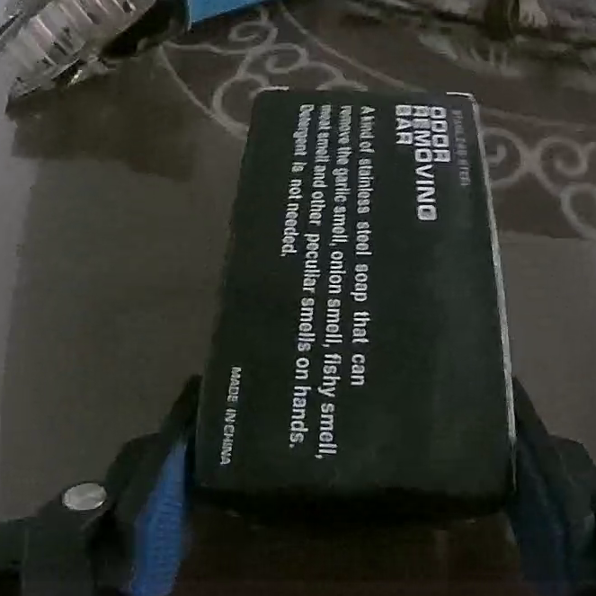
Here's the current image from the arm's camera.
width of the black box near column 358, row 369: 5.3 centimetres
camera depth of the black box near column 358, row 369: 9.6 centimetres
